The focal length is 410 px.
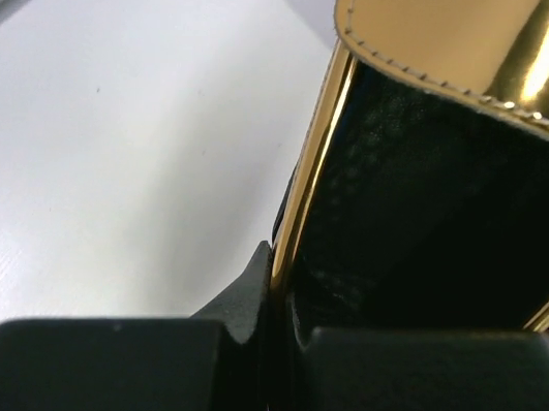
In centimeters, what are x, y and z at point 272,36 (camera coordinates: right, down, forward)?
(-0.3, -25.5, 60.3)

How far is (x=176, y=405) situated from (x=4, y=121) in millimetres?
468

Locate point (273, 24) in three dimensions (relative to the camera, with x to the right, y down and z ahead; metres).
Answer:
(-0.001, -0.276, 0.608)

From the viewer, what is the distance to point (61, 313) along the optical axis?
1.338 ft

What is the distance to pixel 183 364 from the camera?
1.31 inches

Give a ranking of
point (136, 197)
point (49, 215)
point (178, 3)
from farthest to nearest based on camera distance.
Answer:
point (178, 3), point (136, 197), point (49, 215)

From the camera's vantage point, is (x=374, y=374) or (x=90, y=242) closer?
(x=374, y=374)

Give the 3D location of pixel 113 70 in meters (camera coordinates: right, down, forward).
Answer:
(-0.188, -0.157, 0.469)

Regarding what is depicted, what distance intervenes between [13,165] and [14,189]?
24 mm

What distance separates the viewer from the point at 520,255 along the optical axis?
0.137 meters

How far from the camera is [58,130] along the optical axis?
43.0 cm

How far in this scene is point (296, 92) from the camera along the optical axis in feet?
2.006

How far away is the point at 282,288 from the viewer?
0.322ft

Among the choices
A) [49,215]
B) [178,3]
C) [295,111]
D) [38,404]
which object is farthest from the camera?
[295,111]

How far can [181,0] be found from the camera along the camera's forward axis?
0.529m

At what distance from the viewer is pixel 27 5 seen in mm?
431

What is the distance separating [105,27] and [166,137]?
145 mm

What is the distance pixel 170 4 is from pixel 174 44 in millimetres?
56

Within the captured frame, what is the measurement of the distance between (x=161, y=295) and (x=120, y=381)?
0.455m

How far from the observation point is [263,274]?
108 millimetres

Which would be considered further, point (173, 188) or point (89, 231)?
point (173, 188)

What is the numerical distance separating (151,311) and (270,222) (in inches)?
7.49

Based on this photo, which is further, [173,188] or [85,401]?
[173,188]
